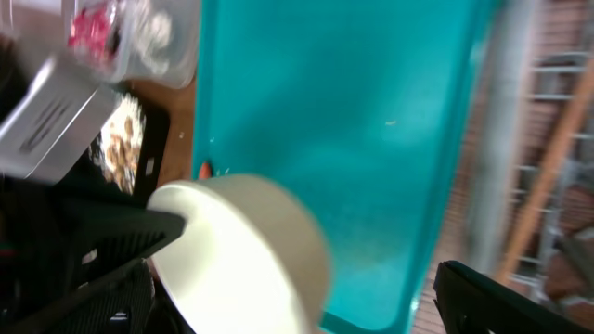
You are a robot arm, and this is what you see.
Tell me how much farther the gripper must advance to line up with the wooden stick @ <574, 111>.
Something like 12.8 centimetres.

Should you shift left or right to be lined up with the wooden stick @ <574, 111>?
That's right.

